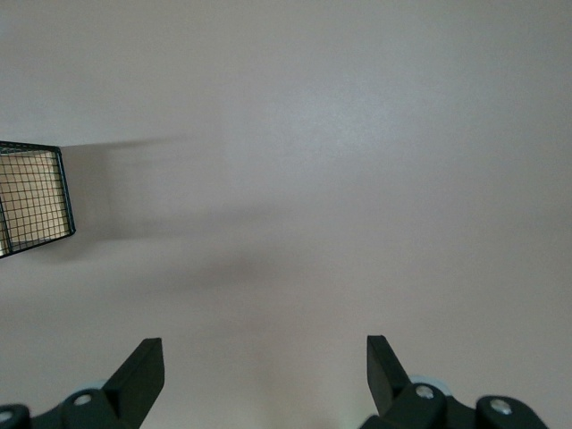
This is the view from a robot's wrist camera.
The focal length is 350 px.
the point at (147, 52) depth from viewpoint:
58.2 cm
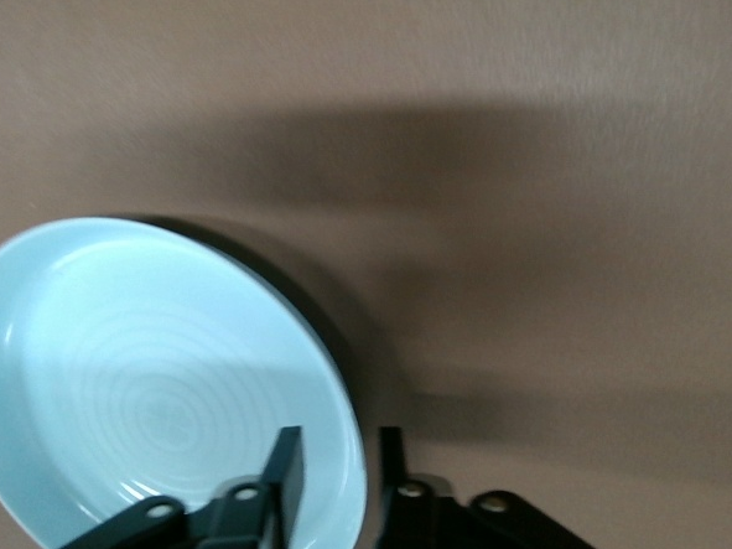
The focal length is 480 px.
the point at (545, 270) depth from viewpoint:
15.7 cm
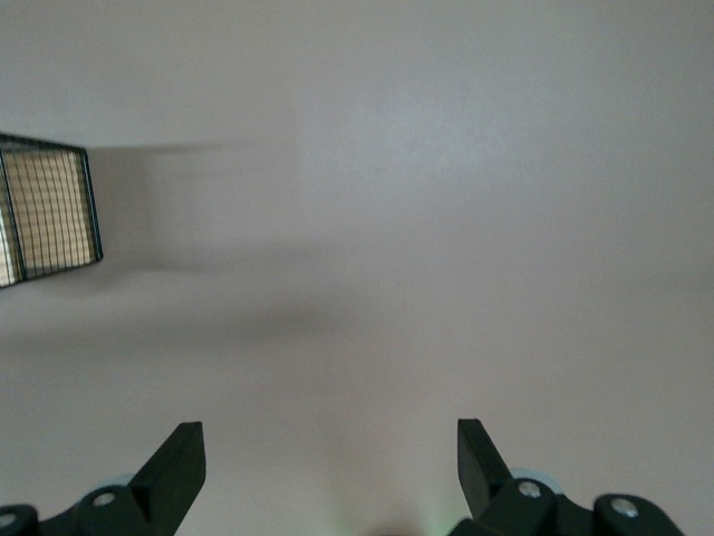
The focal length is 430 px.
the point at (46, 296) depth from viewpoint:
62.6 cm
